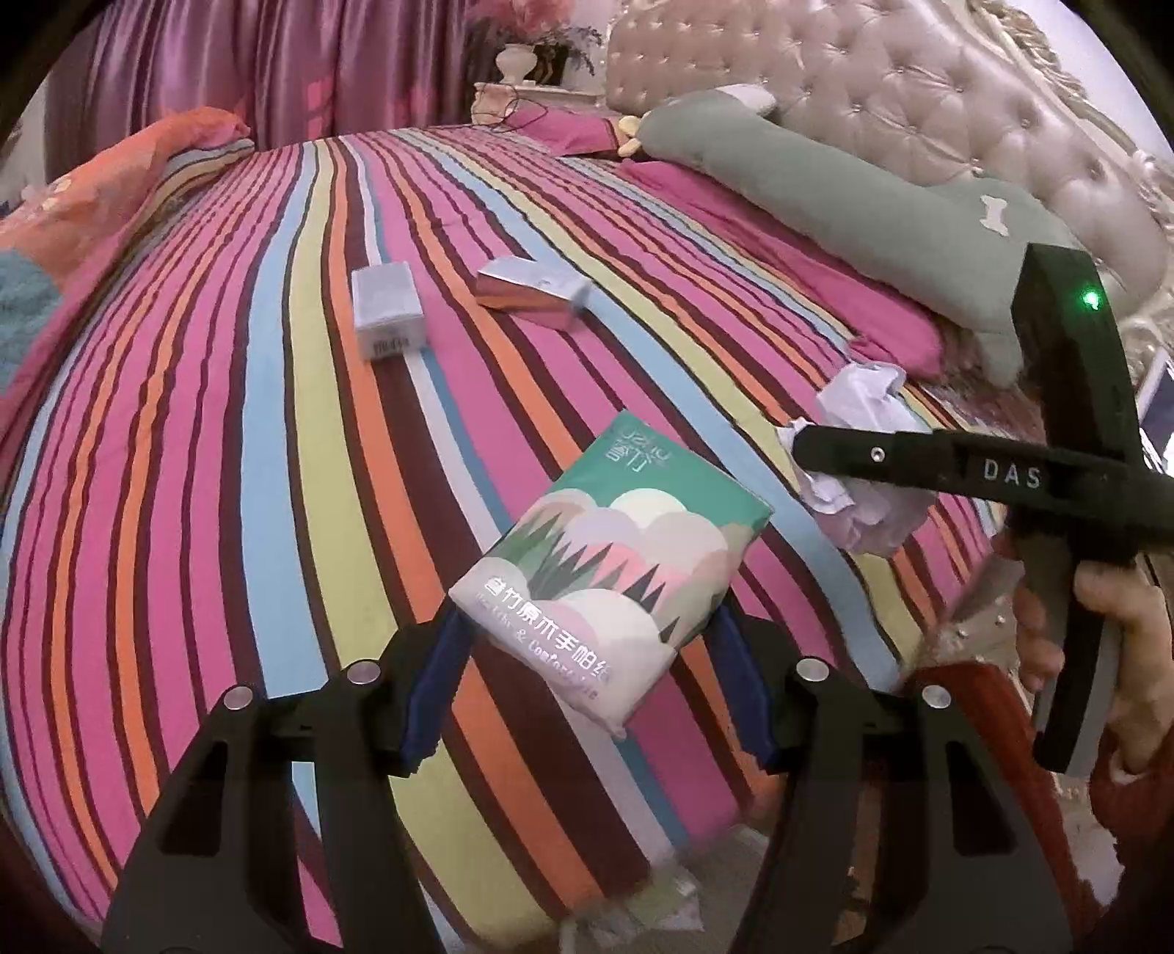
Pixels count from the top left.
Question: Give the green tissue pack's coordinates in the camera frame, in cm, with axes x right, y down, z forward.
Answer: (0.5, 1.9, 9.4)

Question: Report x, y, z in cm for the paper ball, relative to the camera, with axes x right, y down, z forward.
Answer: (11.6, -3.3, 16.1)

